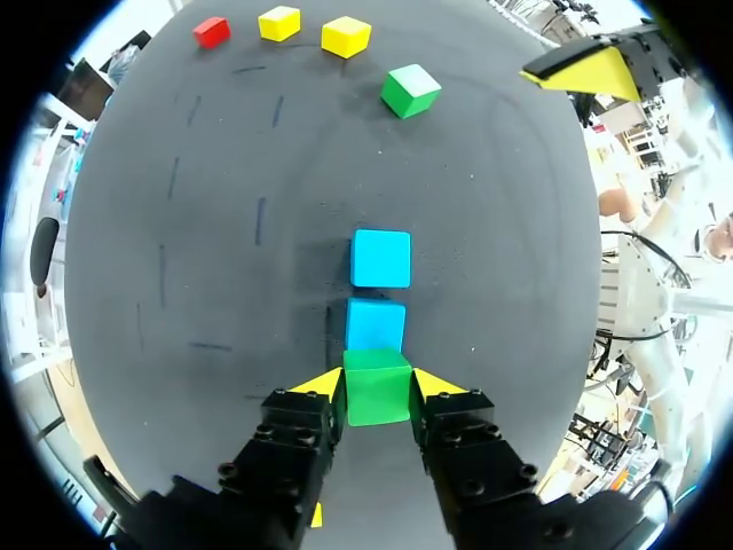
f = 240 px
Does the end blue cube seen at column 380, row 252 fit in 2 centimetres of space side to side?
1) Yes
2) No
2) No
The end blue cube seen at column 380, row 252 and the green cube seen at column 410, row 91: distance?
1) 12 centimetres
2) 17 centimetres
1) 12 centimetres
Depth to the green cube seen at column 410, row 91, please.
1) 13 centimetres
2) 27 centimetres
1) 13 centimetres
